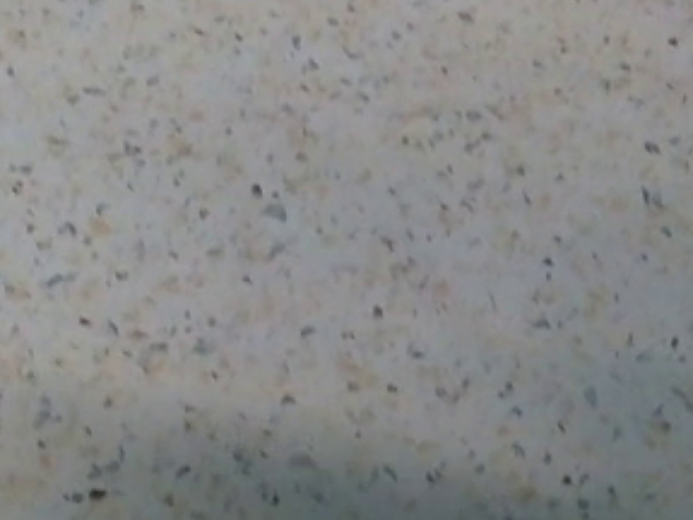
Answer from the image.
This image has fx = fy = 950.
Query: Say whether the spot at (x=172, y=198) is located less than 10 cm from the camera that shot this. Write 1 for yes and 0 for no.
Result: 0
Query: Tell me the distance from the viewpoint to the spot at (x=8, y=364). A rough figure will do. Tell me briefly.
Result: Approximately 18 cm.
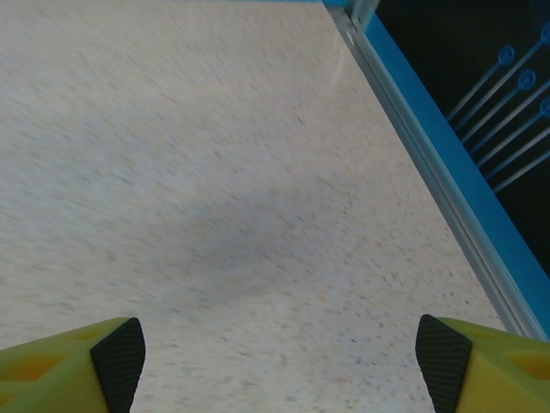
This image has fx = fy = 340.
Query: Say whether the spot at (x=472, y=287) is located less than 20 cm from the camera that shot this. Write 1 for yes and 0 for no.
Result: 0
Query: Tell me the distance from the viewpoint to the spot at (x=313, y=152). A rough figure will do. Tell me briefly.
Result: Approximately 35 cm.
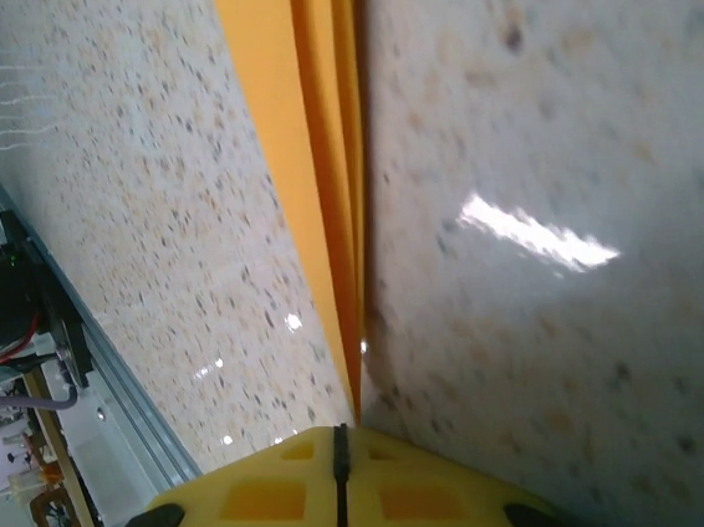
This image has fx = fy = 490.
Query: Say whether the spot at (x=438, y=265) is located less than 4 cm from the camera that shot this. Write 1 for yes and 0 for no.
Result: 0
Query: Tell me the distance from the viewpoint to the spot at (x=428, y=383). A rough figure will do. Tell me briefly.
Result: Approximately 7 cm.
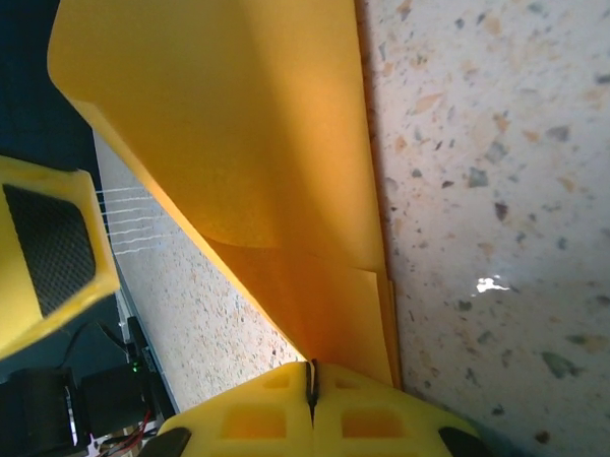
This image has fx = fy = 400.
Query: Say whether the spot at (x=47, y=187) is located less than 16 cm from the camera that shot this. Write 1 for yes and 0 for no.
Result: 1
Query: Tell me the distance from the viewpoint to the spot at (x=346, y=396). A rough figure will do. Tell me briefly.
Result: Approximately 7 cm.
